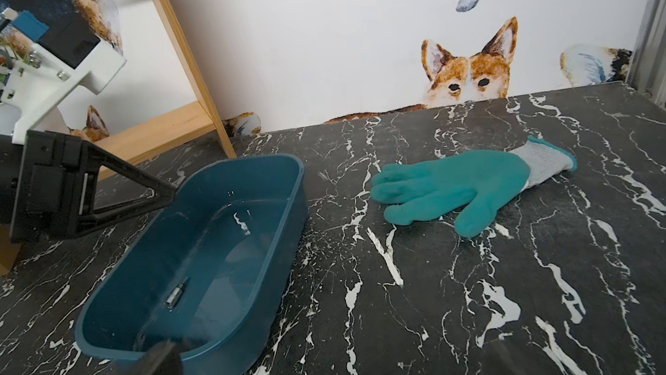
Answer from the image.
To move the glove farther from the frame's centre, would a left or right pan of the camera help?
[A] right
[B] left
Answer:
[B]
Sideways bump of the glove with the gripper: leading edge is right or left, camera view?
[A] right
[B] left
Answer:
[A]
